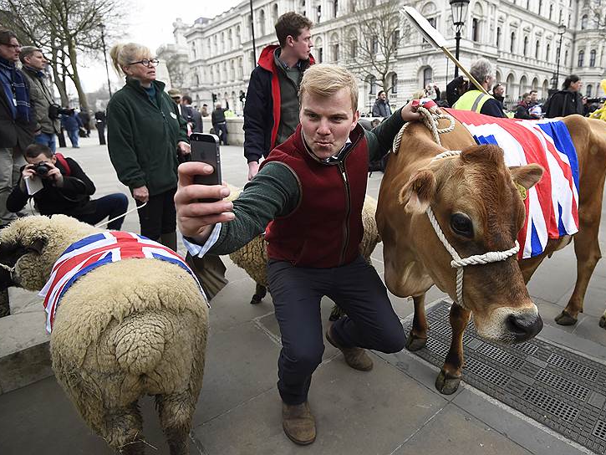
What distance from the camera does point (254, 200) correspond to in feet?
5.57

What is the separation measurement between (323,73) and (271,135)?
1830mm

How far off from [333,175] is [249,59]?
83.2 meters

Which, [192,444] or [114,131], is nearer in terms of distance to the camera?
[192,444]

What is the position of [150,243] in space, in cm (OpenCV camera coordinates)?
(-98, 10, 241)

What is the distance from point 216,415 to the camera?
238 centimetres

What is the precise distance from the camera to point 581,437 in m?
2.12

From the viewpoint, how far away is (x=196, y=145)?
1.20 metres

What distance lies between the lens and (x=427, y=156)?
221 centimetres

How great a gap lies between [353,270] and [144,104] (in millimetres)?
2564

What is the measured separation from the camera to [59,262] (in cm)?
225

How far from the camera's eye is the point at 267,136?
3.82 metres

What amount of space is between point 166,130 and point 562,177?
136 inches

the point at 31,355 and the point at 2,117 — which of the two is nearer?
the point at 31,355

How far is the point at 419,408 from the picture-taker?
239 centimetres

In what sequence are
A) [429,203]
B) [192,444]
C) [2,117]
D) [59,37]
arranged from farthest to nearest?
1. [59,37]
2. [2,117]
3. [192,444]
4. [429,203]

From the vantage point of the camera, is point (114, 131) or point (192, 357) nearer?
point (192, 357)

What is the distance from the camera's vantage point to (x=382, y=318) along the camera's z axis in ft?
7.71

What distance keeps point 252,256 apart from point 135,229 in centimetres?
363

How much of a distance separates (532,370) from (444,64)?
49.4m

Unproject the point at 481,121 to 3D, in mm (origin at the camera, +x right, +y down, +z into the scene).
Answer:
(1387, -824, 2932)

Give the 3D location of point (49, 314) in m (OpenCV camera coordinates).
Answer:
(-1.37, 0.47, 2.05)

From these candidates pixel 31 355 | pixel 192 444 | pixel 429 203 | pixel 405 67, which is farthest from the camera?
pixel 405 67
